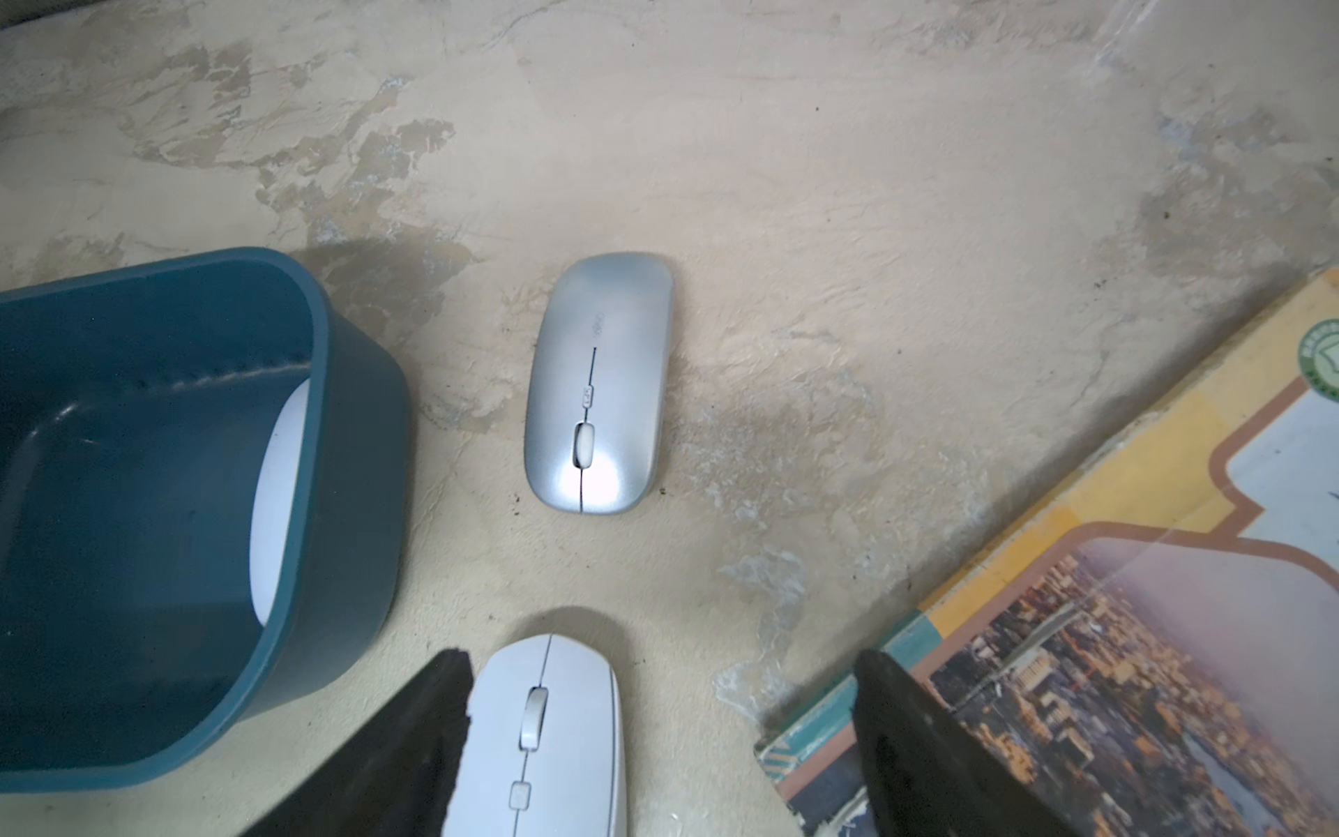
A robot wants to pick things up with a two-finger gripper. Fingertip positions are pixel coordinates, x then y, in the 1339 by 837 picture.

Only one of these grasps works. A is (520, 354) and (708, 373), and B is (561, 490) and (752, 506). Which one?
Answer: A

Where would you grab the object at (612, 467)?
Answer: [[524, 375], [696, 385]]

